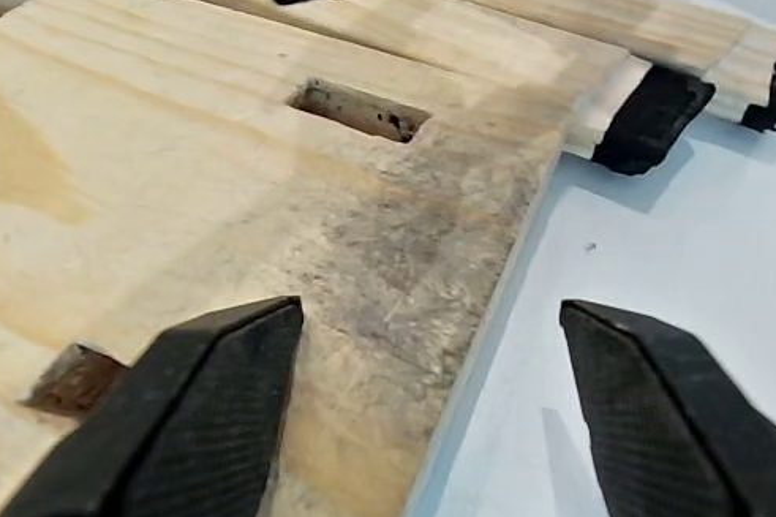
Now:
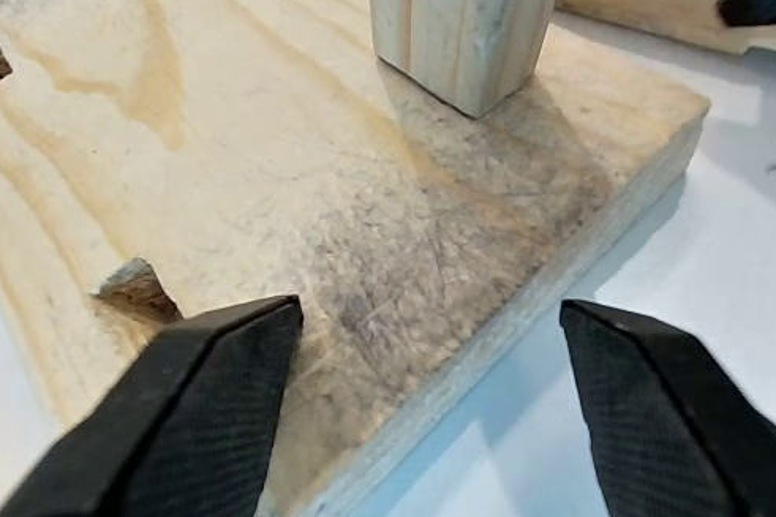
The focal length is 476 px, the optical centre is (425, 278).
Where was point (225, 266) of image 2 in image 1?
hidden
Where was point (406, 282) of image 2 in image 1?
moved
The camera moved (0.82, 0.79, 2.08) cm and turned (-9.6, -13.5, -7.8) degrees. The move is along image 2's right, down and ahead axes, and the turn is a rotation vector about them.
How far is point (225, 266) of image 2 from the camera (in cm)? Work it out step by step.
Match in image 1: hidden, so can't triangulate
Depth ~ 10.6 cm
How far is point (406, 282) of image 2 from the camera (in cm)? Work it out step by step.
Match in image 1: it moved, so can't triangulate
Depth ~ 9.8 cm
